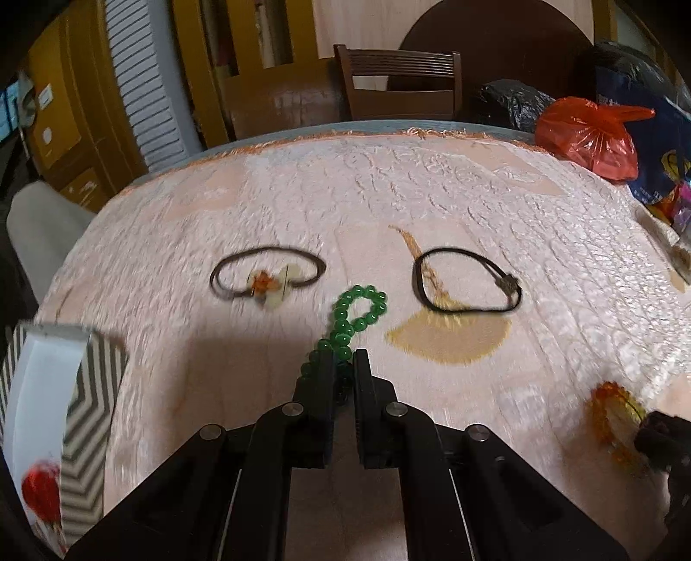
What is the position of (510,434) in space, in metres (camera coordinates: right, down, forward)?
(0.078, 0.069, 0.094)

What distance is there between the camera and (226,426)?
10.8cm

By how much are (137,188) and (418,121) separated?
50.5 cm

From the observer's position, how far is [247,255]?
7.25 inches

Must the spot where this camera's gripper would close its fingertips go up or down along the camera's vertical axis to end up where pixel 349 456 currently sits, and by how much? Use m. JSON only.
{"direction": "down", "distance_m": 0.037}

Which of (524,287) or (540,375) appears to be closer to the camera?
(540,375)

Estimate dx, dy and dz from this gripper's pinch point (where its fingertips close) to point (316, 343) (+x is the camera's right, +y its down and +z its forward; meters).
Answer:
(-0.015, -0.007, 0.006)

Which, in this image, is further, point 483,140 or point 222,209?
point 483,140

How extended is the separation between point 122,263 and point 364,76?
0.776 metres

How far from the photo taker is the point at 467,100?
0.586 m

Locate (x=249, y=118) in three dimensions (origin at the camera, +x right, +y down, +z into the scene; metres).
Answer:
(-0.300, -0.534, 0.661)

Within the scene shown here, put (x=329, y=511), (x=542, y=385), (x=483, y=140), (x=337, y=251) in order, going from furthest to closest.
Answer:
(x=483, y=140), (x=337, y=251), (x=542, y=385), (x=329, y=511)

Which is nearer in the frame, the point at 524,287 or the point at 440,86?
the point at 524,287

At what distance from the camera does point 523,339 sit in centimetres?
12.5

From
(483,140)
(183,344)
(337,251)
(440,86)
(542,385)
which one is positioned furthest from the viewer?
(440,86)

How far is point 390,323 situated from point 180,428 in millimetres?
128

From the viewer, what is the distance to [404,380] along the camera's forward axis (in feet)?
0.393

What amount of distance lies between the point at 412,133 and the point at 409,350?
0.327 metres

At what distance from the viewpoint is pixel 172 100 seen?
587 mm

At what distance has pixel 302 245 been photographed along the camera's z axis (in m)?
0.185

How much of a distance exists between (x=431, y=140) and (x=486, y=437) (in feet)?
1.165

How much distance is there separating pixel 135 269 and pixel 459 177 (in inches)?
13.07

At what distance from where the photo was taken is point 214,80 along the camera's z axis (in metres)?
0.568

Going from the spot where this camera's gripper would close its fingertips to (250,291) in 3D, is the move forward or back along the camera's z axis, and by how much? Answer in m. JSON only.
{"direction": "forward", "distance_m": 0.031}

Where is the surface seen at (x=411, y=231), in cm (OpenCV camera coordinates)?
(4.8, -4.3, 18.8)

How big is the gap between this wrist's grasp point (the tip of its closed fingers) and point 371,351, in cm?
1.3

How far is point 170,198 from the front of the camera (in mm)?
272
